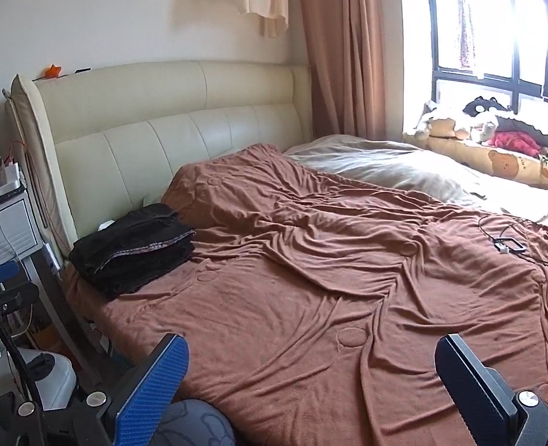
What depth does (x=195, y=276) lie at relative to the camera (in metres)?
0.688

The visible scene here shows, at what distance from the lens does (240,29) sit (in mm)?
1544

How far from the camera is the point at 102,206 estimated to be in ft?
3.274

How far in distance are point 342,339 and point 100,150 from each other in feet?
3.361

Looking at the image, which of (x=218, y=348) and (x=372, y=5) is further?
(x=372, y=5)

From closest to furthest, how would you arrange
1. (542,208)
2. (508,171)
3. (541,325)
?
1. (541,325)
2. (542,208)
3. (508,171)

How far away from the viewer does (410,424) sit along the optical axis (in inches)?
11.60

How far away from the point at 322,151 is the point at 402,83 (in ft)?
2.307

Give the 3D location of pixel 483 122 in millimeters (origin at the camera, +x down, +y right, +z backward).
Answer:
(-647, 1211, -1438)

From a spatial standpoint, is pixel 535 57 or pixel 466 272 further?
pixel 535 57

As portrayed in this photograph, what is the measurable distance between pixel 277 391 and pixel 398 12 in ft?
6.374

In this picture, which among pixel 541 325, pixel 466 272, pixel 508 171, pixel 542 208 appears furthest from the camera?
pixel 508 171

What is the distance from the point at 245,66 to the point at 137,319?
4.688 ft

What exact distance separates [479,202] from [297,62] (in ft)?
4.919

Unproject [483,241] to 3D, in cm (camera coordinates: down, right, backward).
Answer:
(3.8, 59.1, -72.0)

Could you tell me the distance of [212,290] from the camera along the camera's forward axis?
63.0 cm

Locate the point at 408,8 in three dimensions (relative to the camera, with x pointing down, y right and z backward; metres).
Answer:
(-1.364, 0.755, -1.405)

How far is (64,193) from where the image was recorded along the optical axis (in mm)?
875

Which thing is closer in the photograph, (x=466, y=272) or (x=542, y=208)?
(x=466, y=272)

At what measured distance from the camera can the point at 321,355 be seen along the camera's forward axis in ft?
1.441

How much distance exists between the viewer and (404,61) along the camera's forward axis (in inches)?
59.49

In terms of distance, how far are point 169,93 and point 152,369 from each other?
134.8cm

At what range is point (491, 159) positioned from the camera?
137.1cm
